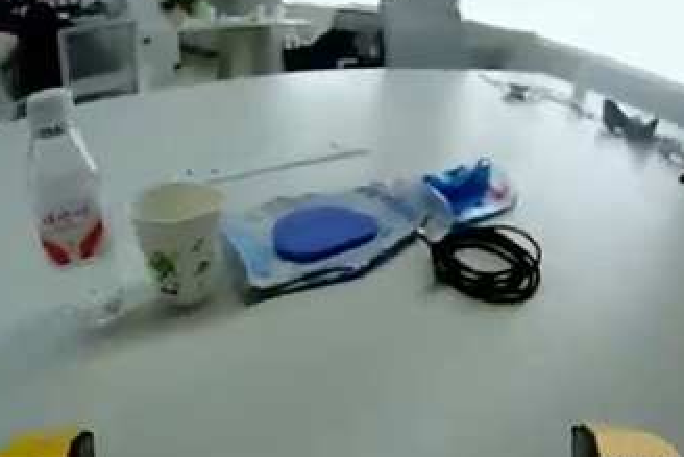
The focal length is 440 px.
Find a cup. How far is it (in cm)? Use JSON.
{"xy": [182, 251], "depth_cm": 30.7}
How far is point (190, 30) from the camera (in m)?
3.024
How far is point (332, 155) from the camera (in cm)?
63.2
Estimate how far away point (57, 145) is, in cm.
24.2
